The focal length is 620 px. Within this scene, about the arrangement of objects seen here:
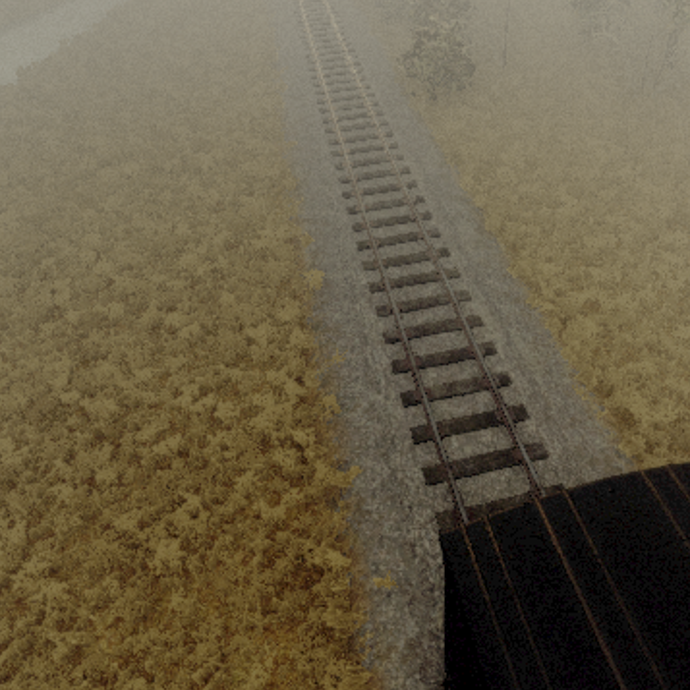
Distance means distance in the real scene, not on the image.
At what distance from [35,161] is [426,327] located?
18.9 m

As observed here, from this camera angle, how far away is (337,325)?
1597cm

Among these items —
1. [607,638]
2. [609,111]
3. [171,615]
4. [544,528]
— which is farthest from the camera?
[609,111]

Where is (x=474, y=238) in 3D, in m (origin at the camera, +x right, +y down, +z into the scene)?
(3.90, -3.22, 17.95)

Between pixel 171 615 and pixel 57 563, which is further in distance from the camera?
pixel 57 563

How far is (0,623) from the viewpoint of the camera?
39.0ft

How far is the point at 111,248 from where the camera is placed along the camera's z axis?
67.1 ft

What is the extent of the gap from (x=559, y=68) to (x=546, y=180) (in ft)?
30.1

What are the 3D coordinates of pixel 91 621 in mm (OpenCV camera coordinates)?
(-4447, 4837, 12051)

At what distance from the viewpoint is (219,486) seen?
1328 cm

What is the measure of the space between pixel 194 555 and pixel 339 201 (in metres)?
11.8

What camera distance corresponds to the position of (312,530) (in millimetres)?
12670

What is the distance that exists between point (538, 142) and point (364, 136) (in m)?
6.68

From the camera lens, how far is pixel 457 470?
40.4 feet

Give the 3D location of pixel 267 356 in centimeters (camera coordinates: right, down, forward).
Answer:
(-188, 21, 1588)

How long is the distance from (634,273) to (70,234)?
1777 centimetres

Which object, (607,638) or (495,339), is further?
(495,339)

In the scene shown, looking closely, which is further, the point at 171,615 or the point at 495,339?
the point at 495,339

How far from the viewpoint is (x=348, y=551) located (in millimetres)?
11940

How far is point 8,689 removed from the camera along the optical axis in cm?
1118

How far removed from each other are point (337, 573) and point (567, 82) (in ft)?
76.9

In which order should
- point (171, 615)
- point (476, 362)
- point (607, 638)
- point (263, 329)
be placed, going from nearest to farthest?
1. point (607, 638)
2. point (171, 615)
3. point (476, 362)
4. point (263, 329)

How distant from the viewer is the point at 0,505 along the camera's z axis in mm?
13327
